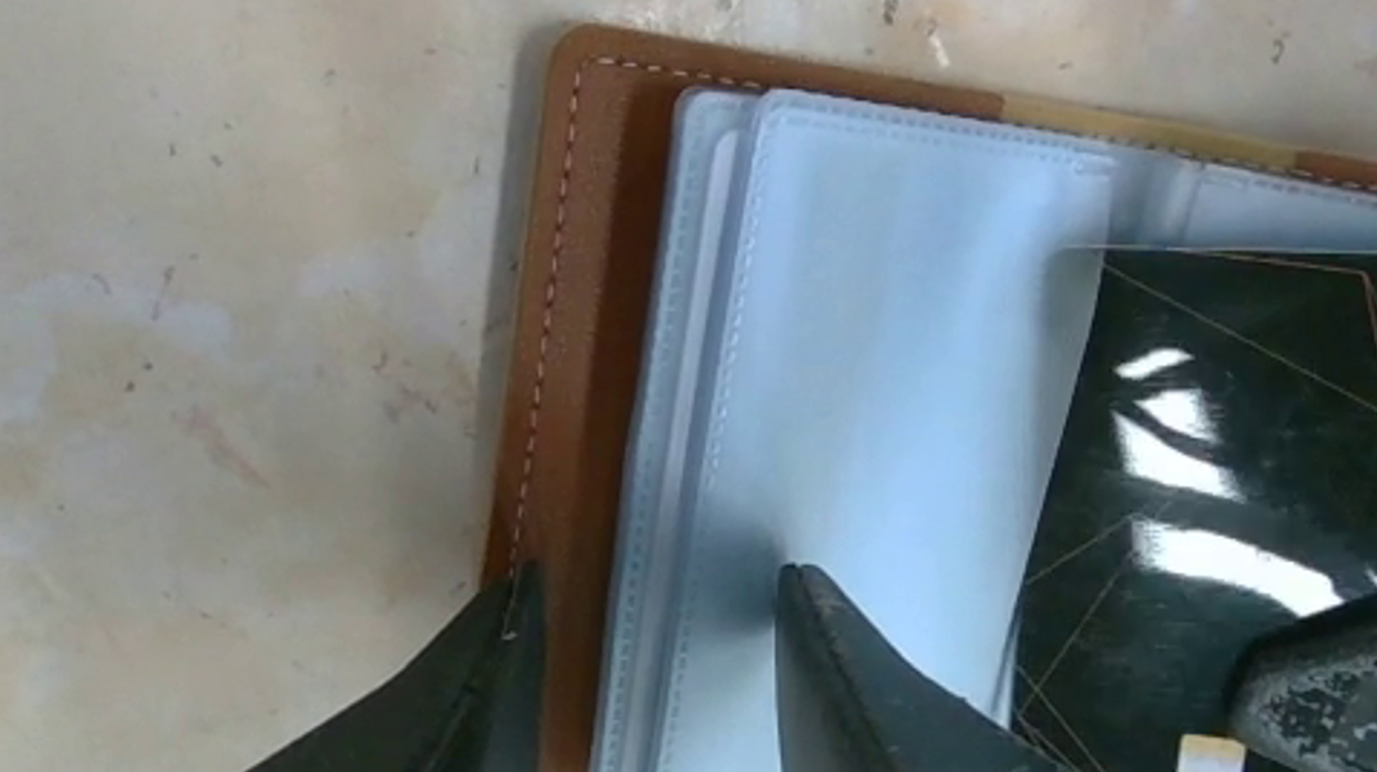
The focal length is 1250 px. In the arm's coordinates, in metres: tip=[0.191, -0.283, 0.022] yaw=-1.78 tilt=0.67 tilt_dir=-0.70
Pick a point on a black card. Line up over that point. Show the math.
Black card: at (1268, 462)
Where the gripper would land: (651, 590)
Offset right in the picture: about 0.079 m
Offset up in the picture: about 0.012 m
Picture right, in the arm's axes = (cos(yaw), sin(yaw)) = (cos(-1.78), sin(-1.78)) = (-0.208, -0.978)
Picture up, in the arm's axes = (-sin(yaw), cos(yaw)) = (0.978, -0.208)
Move = offset right * picture right + offset up * picture up = 0.079 * (-0.208, -0.978) + 0.012 * (0.978, -0.208) = (-0.005, -0.080) m
Goal = tip + move = (0.191, -0.283) + (-0.005, -0.080) = (0.186, -0.363) m
Length of the move = sqrt((-0.005)^2 + (-0.080)^2) = 0.080 m
Lined up to begin with (within 0.02 m)? 0.080 >= 0.02, so no
